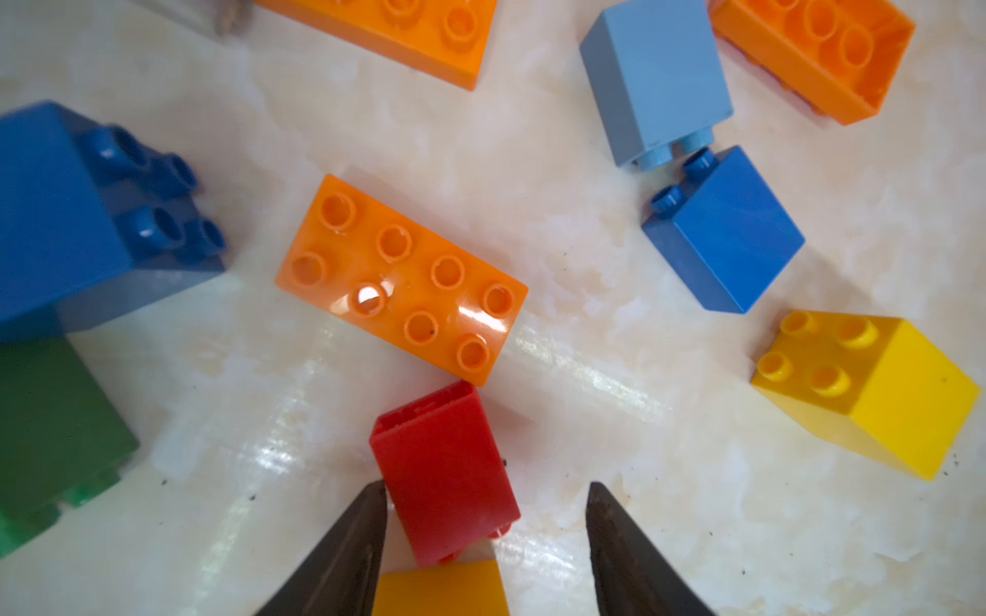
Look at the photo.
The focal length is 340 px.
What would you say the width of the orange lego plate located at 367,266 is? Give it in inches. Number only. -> 1.2
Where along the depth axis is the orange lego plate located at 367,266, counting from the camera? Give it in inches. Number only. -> 3.7
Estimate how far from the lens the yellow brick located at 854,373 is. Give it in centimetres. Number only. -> 10.2
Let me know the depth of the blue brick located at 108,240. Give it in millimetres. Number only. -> 66
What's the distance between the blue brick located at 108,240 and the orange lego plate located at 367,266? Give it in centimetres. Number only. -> 4.9
